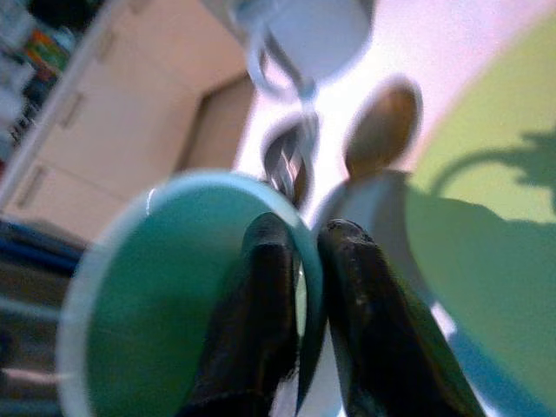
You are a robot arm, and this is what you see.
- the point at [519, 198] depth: 15 cm
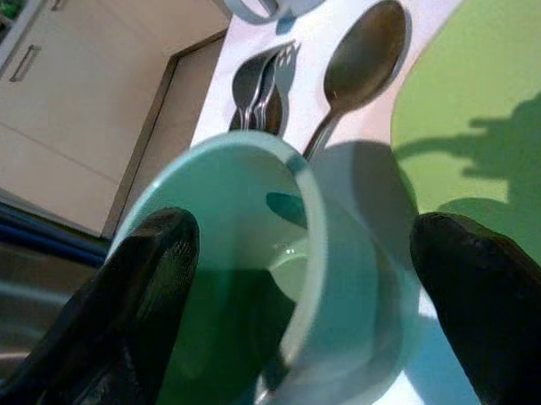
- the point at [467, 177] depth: 14 cm
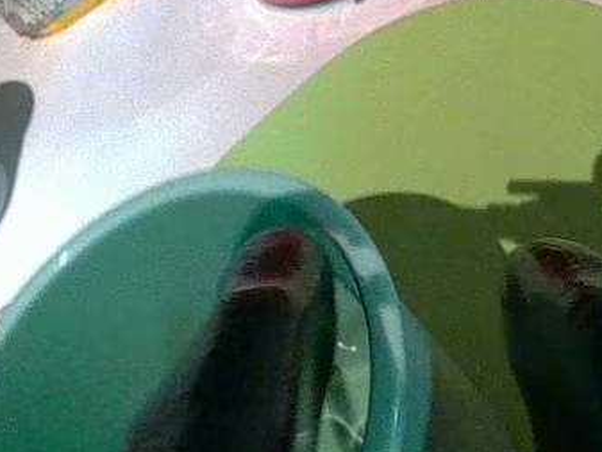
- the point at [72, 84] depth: 36 cm
